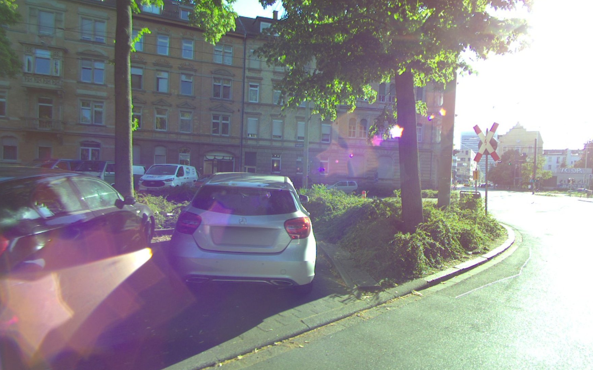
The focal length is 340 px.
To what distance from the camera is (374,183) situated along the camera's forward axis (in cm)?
3304

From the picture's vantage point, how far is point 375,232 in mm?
5814

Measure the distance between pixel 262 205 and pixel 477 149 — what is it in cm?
999

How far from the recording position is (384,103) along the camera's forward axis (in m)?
7.44

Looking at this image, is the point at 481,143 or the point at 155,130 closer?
the point at 481,143

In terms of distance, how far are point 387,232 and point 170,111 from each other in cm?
3109

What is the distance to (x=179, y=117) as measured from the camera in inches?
1320

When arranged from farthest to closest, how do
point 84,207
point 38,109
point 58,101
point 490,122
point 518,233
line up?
1. point 38,109
2. point 58,101
3. point 490,122
4. point 518,233
5. point 84,207

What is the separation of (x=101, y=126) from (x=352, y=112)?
2572cm

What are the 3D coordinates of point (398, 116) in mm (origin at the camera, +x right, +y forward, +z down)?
(1950, 6448, -1266)

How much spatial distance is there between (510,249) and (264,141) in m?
30.3

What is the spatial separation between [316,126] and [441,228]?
31829 mm

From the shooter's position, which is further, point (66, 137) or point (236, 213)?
point (66, 137)

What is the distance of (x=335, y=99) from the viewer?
7220 mm

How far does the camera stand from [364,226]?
6061 mm

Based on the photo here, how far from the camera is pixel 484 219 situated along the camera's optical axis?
971 cm

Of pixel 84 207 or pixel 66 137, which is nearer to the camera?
pixel 84 207

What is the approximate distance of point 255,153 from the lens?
35.9 m

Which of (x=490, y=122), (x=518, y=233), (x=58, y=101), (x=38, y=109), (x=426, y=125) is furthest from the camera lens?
(x=426, y=125)

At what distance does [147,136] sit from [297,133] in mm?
15276

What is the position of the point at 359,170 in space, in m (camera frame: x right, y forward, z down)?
(7.39, 39.36, -1.65)

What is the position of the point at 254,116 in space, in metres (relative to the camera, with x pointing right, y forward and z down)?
(-4.55, 35.70, -7.11)

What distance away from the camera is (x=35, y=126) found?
28.5 m
